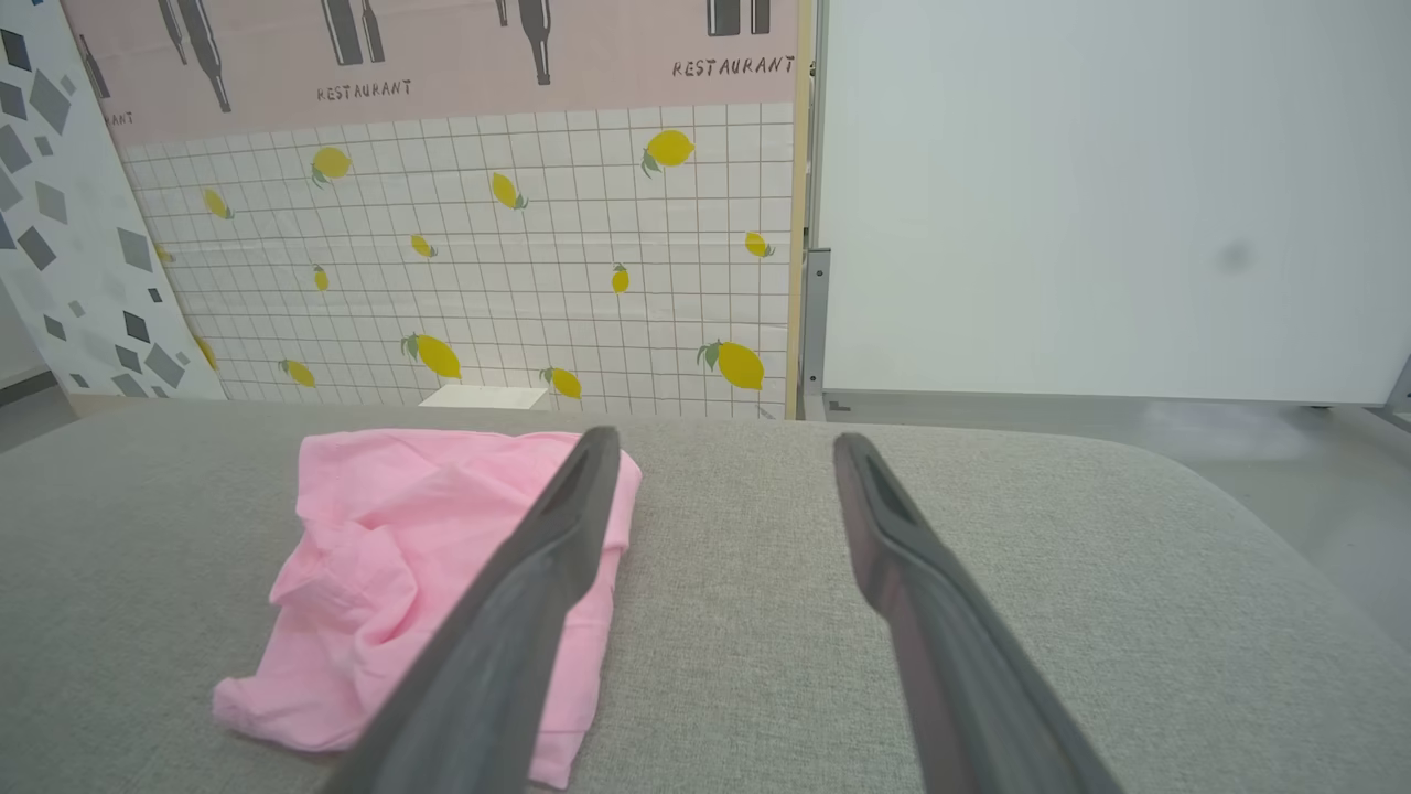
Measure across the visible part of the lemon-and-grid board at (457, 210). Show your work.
Real span ≈ 47.2 cm
Edge pixels: (457, 118), (457, 382)
Span in the image = 382 - 118 = 264 px
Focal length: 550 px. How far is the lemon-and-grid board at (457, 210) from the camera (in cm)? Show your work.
Distance from the camera = focal length × real span / span in the image = 550 × 47.2 / 264 = 98.3 cm
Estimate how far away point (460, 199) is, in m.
0.904
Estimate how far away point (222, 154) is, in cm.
93.3
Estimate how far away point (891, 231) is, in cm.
93.7
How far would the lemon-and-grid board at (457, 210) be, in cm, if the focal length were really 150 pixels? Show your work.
Distance from the camera = focal length × real span / span in the image = 150 × 47.2 / 264 = 26.8 cm
